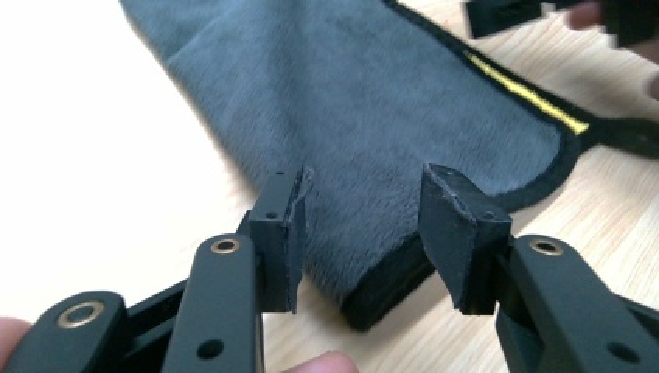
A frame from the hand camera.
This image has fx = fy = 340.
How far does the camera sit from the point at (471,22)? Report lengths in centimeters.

About 19.8 centimeters

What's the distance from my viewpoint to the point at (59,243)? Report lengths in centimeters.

About 12.4 centimeters

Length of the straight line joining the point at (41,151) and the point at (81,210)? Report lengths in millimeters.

About 41 millimeters

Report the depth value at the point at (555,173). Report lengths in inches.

About 6.7 inches

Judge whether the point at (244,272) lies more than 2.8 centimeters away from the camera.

Yes

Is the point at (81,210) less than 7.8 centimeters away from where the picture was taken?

No

